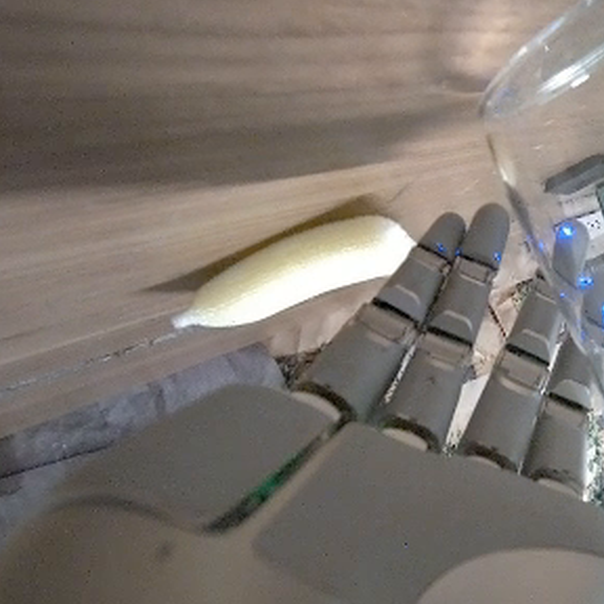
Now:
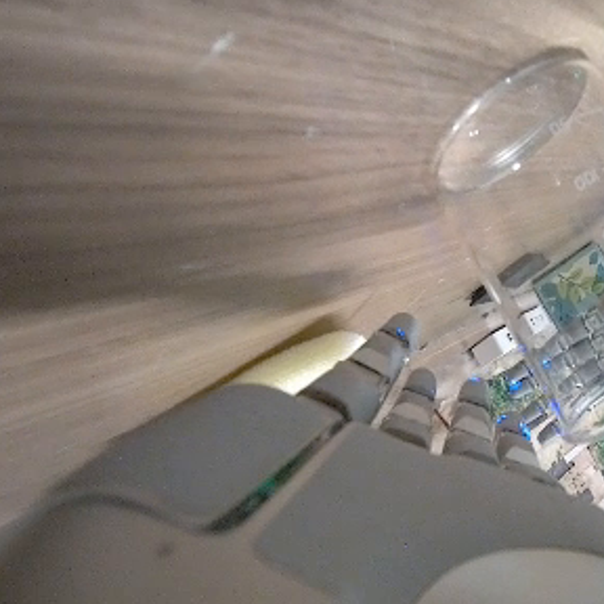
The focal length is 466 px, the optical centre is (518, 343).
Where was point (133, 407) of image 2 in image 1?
[160, 264]
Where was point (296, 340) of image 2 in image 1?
[328, 219]
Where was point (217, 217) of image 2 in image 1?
[200, 74]
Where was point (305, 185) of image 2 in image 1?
[311, 45]
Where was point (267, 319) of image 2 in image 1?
[294, 193]
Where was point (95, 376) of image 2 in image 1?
[104, 233]
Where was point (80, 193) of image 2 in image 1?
out of view
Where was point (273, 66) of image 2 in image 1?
out of view
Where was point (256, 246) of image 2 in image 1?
[262, 114]
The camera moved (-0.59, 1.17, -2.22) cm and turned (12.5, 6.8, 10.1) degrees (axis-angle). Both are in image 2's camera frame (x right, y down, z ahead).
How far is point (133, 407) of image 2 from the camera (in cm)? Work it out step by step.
Match in image 1: (160, 264)
Lens distortion: small, but non-square pixels can throw off triangulation
Estimated depth ≈ 18.1 cm
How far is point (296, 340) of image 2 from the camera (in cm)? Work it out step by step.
Match in image 1: (328, 219)
Lens distortion: small, but non-square pixels can throw off triangulation
Estimated depth ≈ 22.7 cm
